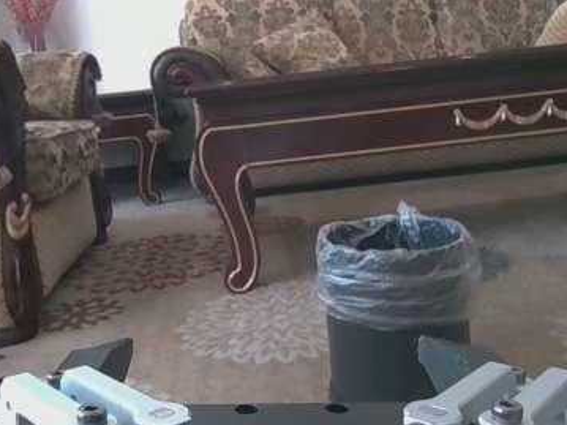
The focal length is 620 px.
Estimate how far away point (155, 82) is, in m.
2.576
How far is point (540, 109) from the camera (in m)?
1.464
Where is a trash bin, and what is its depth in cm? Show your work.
Position in the image: (395, 274)
Endpoints: (326, 305), (470, 298)
Apparent size = √((470 − 326)² + (305 − 298)²) = 144 px
Physical size ≈ 20.0 cm
Distance from the camera = focal length × physical size / apparent size = 620 × 20.0 / 144 = 86.1 cm
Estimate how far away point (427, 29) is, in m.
3.138
